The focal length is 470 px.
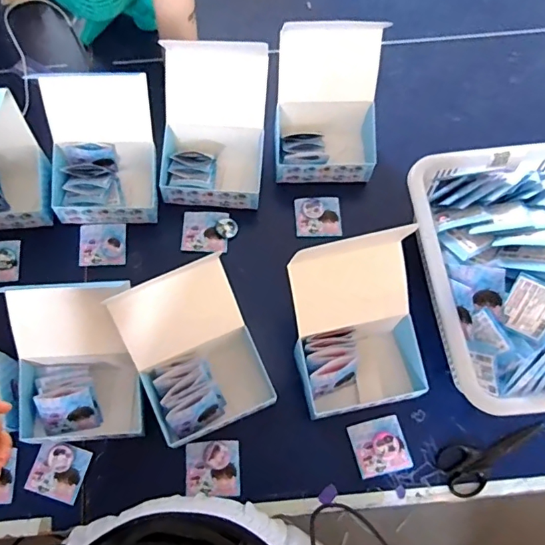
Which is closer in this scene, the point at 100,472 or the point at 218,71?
the point at 100,472

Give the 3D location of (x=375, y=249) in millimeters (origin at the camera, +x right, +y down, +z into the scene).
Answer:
(123, -26, 592)

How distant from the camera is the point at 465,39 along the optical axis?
924 millimetres

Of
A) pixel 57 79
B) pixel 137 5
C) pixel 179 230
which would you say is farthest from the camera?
pixel 137 5

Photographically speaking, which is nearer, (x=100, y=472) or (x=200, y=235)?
(x=100, y=472)

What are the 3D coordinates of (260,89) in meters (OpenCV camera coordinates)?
(-0.019, -0.257, 0.696)

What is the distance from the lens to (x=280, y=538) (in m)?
0.471

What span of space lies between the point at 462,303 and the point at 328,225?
0.769ft

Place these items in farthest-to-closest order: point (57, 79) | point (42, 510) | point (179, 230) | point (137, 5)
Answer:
point (137, 5), point (179, 230), point (57, 79), point (42, 510)

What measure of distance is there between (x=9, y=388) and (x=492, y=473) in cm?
63.4

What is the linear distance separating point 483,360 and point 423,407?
0.104 m

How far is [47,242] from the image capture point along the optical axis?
0.704 metres

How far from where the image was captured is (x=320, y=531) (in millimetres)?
1221

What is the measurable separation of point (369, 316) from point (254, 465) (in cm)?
24.4

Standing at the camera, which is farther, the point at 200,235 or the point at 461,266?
the point at 200,235

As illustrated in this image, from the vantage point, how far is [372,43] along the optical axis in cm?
71.9

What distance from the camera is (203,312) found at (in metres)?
0.575

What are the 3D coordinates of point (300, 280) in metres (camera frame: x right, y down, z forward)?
(0.032, 0.011, 0.580)

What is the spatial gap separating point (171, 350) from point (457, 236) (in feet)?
1.288

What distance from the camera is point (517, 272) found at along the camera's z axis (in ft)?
1.945

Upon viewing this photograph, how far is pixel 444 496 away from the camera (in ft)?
1.960

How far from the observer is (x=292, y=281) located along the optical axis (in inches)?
22.66

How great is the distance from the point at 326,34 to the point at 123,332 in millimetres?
501
